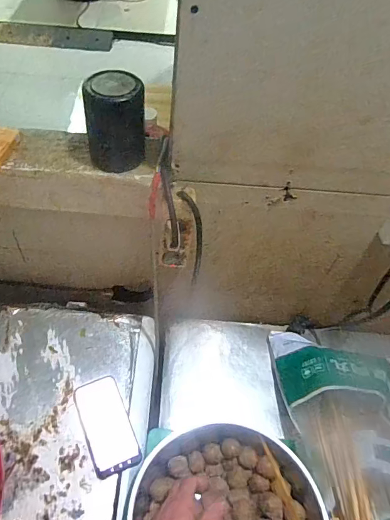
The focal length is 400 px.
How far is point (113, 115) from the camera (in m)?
0.552
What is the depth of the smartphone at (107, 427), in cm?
73.0
